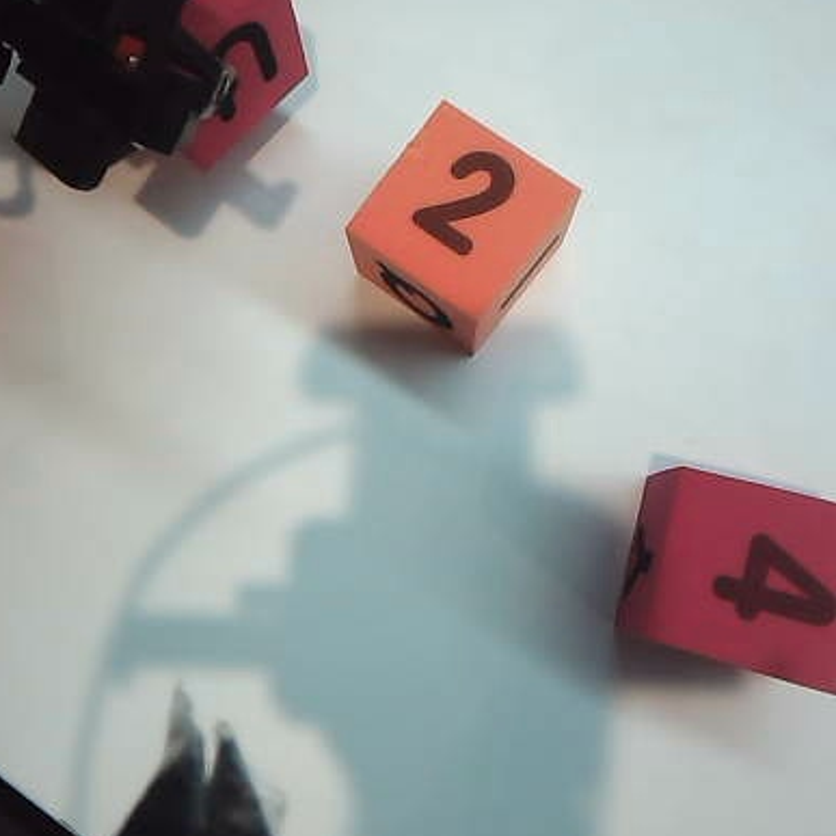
- I need the approach-axis distance from the fingertips to the orange cube at (465, 217). Roughly is fine.
- 22cm
- Check: the orange cube at (465, 217) lies to the left of the end effector? True or false?
- False
